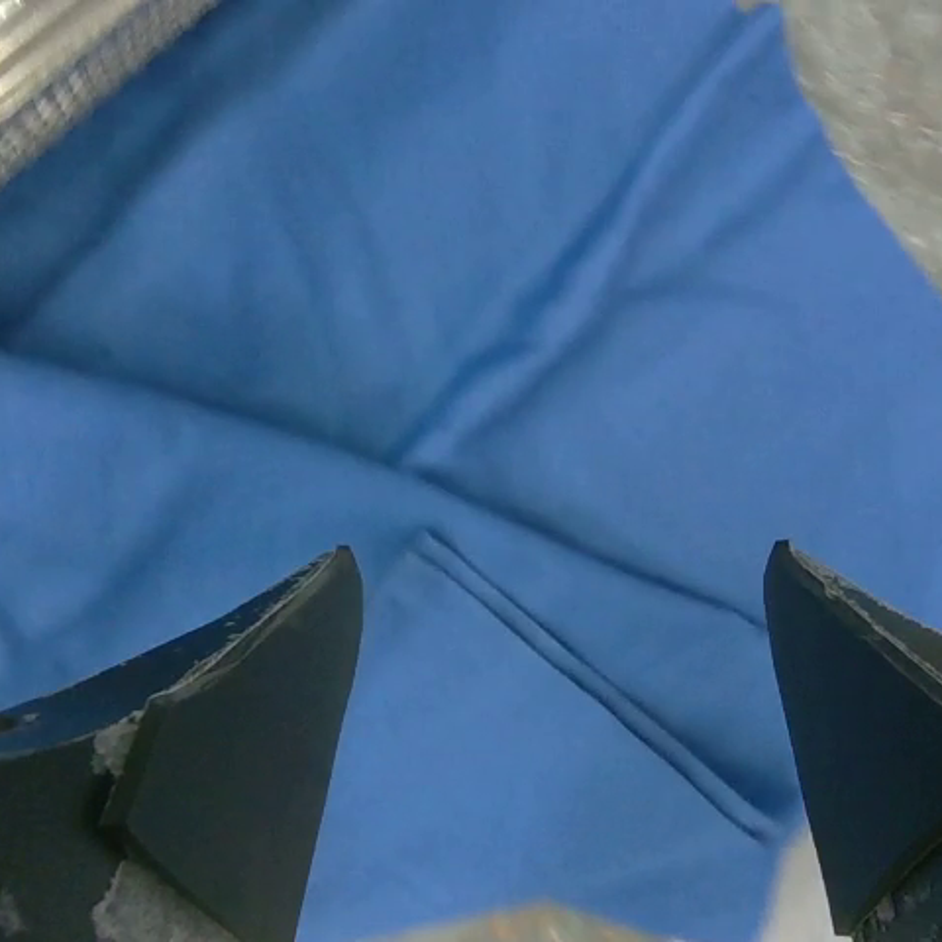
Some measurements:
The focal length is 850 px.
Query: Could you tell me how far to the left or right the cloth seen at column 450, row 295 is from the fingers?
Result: left: 0.040 meters
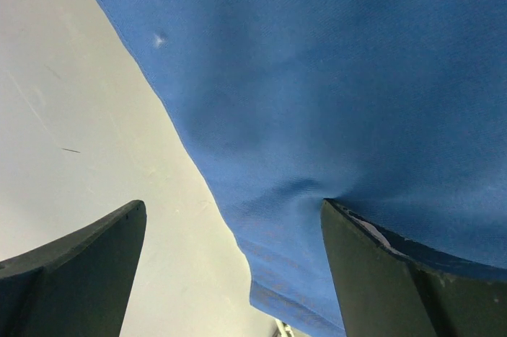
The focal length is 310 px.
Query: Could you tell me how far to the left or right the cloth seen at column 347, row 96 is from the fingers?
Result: right: 0.037 meters
